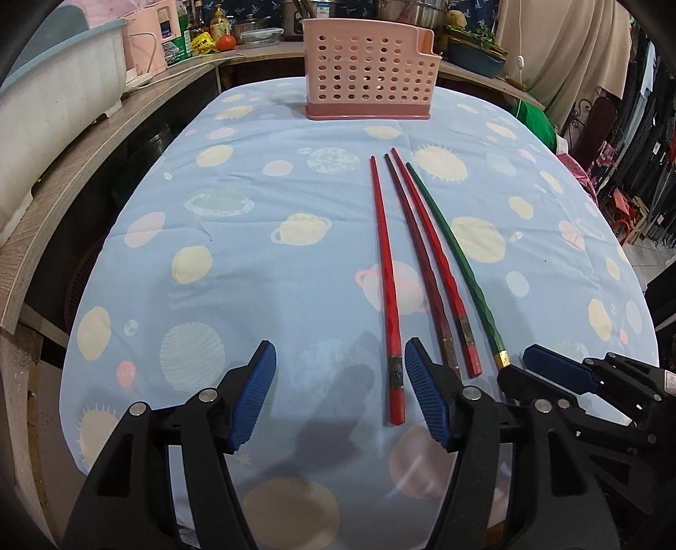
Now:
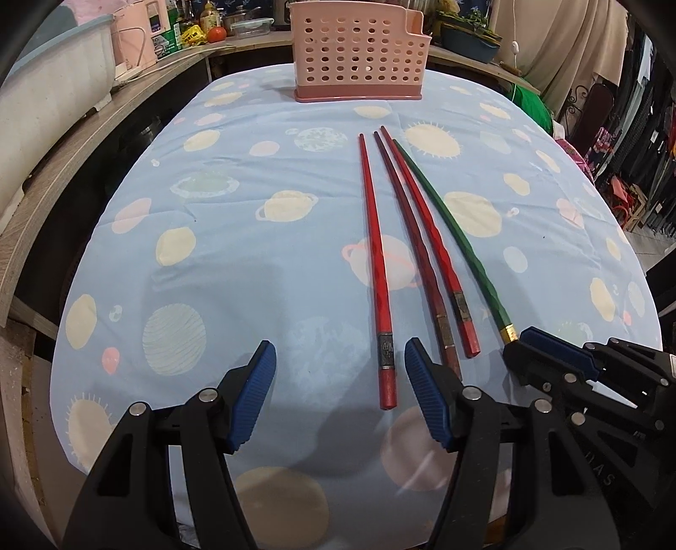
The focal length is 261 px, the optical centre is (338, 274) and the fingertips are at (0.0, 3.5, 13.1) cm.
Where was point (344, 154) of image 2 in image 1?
[356, 177]
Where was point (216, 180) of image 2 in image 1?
[231, 199]
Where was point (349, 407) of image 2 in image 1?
[360, 423]
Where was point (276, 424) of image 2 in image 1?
[292, 438]
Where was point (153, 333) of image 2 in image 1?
[170, 349]
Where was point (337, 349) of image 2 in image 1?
[350, 370]
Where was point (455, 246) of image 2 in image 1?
[459, 273]
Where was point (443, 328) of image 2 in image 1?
[448, 350]
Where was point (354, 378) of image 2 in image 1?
[366, 397]
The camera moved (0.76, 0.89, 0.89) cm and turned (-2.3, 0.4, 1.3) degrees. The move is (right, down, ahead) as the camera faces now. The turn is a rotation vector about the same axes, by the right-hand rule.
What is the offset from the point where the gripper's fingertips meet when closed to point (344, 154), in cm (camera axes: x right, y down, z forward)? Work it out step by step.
Match in image 1: (356, 177)
Lens distortion: too large to triangulate
Depth: about 22.0 cm
Right of the camera: about 0.6 cm
Down from the camera: about -10.9 cm
Offset = (right, down, depth) - fingertips = (0.6, -10.9, 22.0) - (0.0, 3.5, 13.1) = (0.6, -14.4, 8.9) cm
Between the fingers? no
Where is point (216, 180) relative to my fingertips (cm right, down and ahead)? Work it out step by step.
Match in image 1: (231, 199)
Lens distortion: too large to triangulate
Depth: about 20.0 cm
Right of the camera: about -10.7 cm
Down from the camera: about -8.3 cm
Offset = (right, down, depth) - fingertips = (-10.7, -8.3, 20.0) - (0.0, 3.5, 13.1) = (-10.7, -11.8, 6.9) cm
Between the fingers? no
